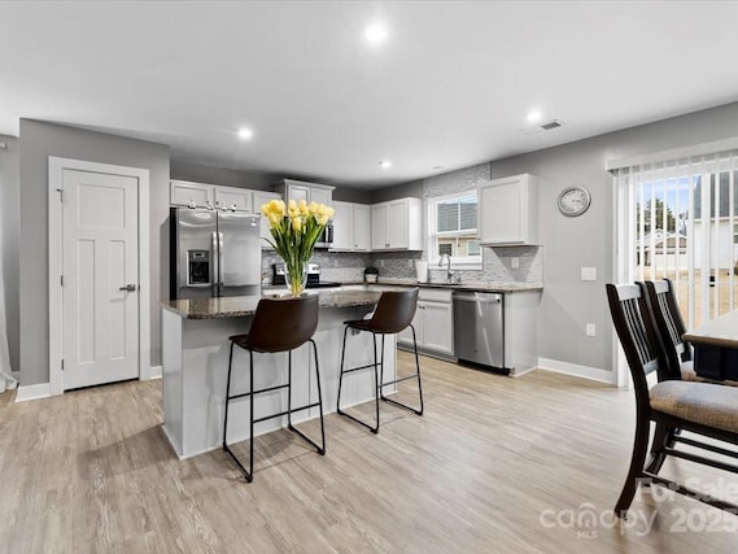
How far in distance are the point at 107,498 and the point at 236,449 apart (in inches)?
27.6

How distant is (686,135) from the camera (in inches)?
134

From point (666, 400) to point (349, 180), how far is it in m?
4.98

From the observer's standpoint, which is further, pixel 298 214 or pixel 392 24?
pixel 298 214

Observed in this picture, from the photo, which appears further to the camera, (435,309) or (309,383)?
(435,309)

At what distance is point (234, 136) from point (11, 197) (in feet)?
7.58

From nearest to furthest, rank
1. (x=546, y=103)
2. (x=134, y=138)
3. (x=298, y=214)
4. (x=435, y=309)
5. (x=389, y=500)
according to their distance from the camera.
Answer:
1. (x=389, y=500)
2. (x=298, y=214)
3. (x=546, y=103)
4. (x=134, y=138)
5. (x=435, y=309)

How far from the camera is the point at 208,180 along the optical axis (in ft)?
16.2

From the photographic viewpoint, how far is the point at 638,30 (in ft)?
7.14

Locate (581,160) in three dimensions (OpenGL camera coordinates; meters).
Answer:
(2.20, 1.21, -4.06)

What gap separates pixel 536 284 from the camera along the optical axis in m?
4.47

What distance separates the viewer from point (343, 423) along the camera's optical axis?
2.77 m

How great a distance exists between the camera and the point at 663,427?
76.8 inches

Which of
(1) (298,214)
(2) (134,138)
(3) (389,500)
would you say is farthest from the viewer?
(2) (134,138)

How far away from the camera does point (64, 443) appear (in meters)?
2.42

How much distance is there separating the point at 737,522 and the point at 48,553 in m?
2.94

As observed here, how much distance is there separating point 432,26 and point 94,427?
11.2ft

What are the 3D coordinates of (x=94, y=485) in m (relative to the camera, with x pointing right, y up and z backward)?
(-1.45, -1.10, -1.95)

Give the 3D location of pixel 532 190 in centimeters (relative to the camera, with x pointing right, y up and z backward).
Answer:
(182, 97, -436)

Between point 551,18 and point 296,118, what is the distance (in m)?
2.08

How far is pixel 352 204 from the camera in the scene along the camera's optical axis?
6.17 m

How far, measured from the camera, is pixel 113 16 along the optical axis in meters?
1.93

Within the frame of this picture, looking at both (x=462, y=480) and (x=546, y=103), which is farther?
(x=546, y=103)
